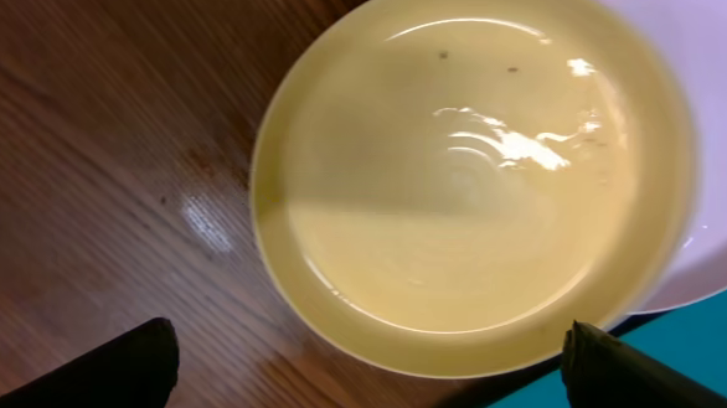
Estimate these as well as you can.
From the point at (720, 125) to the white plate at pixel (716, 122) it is 0.003m.
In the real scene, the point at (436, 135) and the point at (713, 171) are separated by 0.160m, point to point.
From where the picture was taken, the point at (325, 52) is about 0.188m away.
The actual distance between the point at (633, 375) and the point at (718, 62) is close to 0.211m.
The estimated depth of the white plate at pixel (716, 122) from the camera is 0.210m.
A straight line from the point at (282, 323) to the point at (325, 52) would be 0.163m long.
